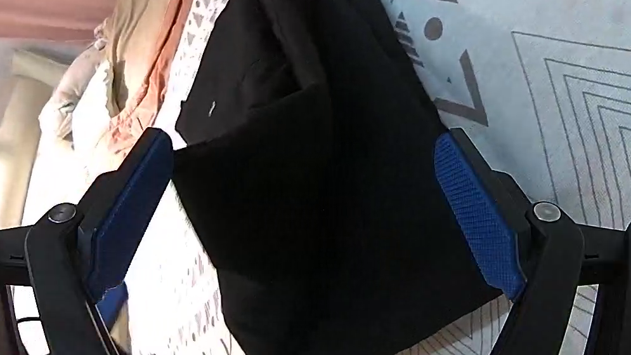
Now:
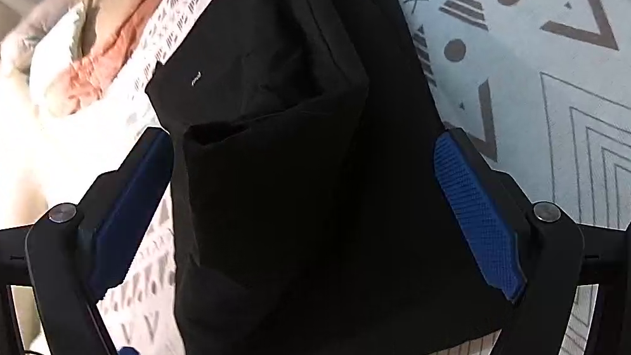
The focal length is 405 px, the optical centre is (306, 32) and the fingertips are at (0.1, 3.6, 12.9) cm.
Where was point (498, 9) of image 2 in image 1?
out of view
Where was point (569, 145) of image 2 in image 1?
[551, 97]
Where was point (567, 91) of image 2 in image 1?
[540, 44]
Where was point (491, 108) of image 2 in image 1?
[474, 76]
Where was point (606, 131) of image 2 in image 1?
[585, 75]
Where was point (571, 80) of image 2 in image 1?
[542, 33]
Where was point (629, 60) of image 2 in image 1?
out of view
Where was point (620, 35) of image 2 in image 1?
out of view
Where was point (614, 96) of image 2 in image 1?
[588, 38]
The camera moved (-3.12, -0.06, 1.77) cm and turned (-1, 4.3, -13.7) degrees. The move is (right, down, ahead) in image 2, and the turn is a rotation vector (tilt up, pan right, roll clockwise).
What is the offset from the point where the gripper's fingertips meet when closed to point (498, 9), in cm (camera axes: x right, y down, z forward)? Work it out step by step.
Match in image 1: out of view, so can't triangulate
Depth by eye ≈ 22.8 cm
Right of the camera ≈ 11.8 cm
Down from the camera ≈ -1.4 cm
From the fingertips = (right, down, depth) - fingertips = (11.8, -1.4, 22.8) - (0.1, 3.6, 12.9) = (11.7, -5.0, 9.9) cm
Between the fingers? no
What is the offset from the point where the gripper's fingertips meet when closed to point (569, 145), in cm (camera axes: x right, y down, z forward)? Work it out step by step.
Match in image 1: (551, 97)
Lens distortion: too large to triangulate
Depth by eye ≈ 15.8 cm
Right of the camera ≈ 12.7 cm
Down from the camera ≈ 5.5 cm
From the fingertips = (right, down, depth) - fingertips = (12.7, 5.5, 15.8) - (0.1, 3.6, 12.9) = (12.6, 1.9, 2.9) cm
Between the fingers? no
